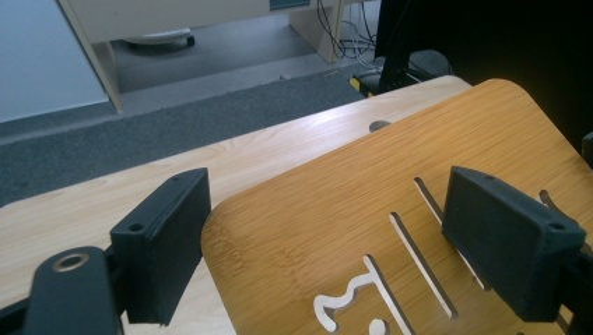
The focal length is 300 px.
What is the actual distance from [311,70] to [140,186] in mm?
1448

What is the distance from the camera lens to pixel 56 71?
1188 mm

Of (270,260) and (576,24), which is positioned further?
(576,24)

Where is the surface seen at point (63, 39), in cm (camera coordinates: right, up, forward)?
(-87.4, 47.8, 112.4)

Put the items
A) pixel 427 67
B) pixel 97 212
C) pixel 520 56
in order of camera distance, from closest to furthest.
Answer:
pixel 97 212, pixel 520 56, pixel 427 67

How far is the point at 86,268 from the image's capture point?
0.06 metres

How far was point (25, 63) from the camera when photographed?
1.12 m

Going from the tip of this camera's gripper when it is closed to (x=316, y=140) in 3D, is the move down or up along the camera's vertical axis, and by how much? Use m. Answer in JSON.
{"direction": "up", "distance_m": 0.050}

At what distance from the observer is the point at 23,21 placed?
1035 mm

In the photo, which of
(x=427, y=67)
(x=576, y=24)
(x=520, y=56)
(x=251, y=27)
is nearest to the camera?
(x=576, y=24)

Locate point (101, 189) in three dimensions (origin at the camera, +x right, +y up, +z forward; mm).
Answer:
(-262, -29, 403)

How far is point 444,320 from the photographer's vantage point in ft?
0.27

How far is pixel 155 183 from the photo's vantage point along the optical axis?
0.41 m

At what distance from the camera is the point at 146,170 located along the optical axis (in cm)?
42.7

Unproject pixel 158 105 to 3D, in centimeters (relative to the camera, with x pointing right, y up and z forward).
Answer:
(-66.6, 29.8, 145.2)

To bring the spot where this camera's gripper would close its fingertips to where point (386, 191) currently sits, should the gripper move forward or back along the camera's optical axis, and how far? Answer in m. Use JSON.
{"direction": "back", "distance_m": 0.021}

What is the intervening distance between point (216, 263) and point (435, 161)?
7.4cm

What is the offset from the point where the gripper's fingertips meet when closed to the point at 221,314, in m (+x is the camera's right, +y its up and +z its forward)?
(-0.086, -0.143, 0.193)

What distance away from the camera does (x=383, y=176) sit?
0.309 ft

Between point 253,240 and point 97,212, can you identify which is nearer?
point 253,240

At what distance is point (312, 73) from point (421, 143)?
1669 mm

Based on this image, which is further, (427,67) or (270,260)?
(427,67)

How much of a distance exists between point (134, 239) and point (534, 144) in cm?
12.7

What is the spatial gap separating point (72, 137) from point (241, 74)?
84.2cm

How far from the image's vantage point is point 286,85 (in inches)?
62.88

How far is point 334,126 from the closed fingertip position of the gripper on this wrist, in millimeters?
403

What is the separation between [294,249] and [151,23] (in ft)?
4.71
